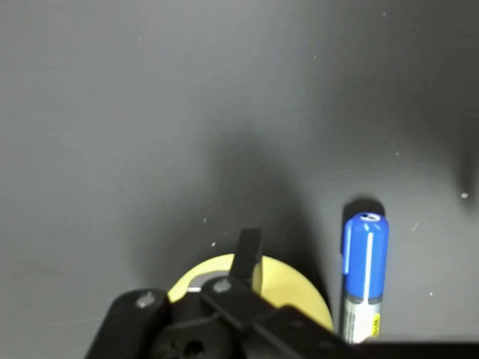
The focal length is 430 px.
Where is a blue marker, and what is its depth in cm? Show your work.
Position in the image: (365, 228)
Edges: (344, 277), (384, 278)
Size in the image = sqrt((384 - 344)^2 + (278 - 277)^2) = 40 px
True size ≈ 1.9 cm
Depth = focal length * true size / size in the image = 430 * 1.9 / 40 = 20.4 cm
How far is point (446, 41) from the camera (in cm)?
18.0
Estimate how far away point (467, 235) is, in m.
0.207
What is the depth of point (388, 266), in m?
0.215
